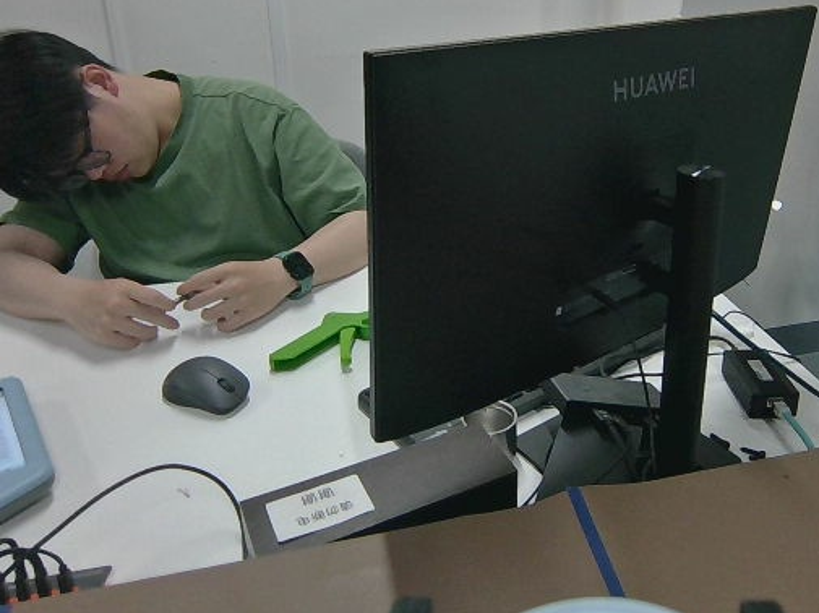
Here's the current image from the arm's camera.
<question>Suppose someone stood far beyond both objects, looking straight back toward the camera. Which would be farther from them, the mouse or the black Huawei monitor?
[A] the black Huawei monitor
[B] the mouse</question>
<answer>[A] the black Huawei monitor</answer>
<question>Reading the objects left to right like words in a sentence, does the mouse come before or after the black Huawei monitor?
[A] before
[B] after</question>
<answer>[A] before</answer>
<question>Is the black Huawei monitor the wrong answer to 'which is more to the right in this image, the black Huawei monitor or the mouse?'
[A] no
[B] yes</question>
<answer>[A] no</answer>
